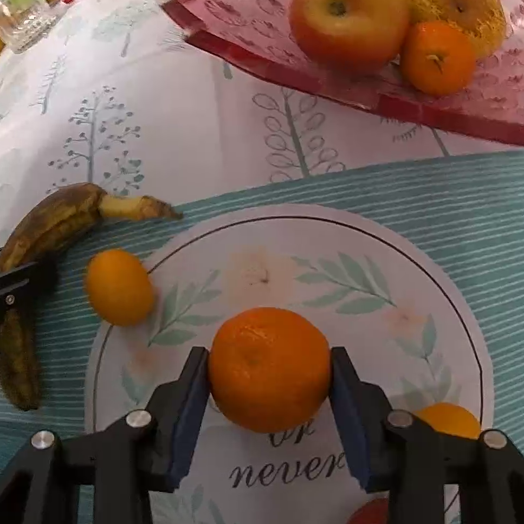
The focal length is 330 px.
What's the camera depth reading for the small orange at (267, 356)? I need it in inches. Leave out the unit.
4.0
Would the small orange at (267, 356) make it through a 2.4 in-wide passage?
Yep.
